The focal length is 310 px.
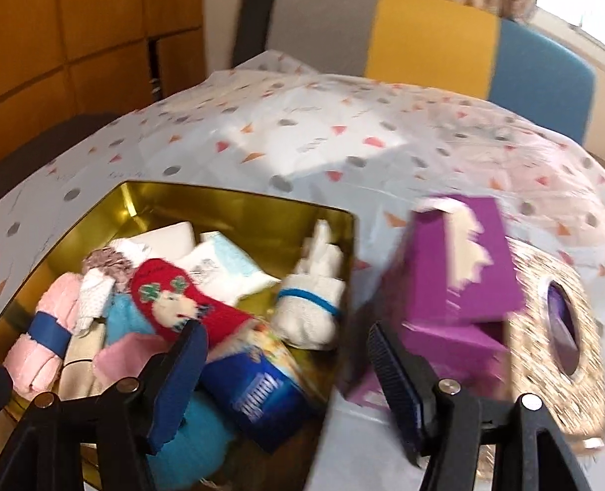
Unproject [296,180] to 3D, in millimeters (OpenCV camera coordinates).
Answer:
(-8, -87, 405)

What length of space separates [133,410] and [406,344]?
0.119m

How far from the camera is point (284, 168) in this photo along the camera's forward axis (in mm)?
414

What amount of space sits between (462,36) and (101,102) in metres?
1.246

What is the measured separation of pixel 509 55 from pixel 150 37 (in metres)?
1.313

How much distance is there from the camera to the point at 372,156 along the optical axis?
479 millimetres

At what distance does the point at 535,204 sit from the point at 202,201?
0.543 m

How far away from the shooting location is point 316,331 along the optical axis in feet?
0.688

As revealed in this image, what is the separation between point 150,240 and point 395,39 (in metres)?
0.886

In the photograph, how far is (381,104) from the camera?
655 millimetres

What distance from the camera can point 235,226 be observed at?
327 mm

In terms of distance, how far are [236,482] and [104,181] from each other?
0.451 meters

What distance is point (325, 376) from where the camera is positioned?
0.212 m

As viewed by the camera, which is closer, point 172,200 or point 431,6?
point 172,200

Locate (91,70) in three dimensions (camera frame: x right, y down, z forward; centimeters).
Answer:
(-74.4, -62.8, 76.3)

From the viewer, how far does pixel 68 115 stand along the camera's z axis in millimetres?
756

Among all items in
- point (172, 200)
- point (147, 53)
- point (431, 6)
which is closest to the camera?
point (172, 200)

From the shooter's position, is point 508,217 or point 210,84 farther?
point 210,84

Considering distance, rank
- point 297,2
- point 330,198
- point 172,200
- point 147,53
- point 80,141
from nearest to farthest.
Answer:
point 172,200 → point 330,198 → point 80,141 → point 297,2 → point 147,53

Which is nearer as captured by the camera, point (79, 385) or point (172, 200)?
point (79, 385)

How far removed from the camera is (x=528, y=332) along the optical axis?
0.466 ft

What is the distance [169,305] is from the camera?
0.599 feet

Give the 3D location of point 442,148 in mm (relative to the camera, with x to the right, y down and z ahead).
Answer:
(302, -206, 583)
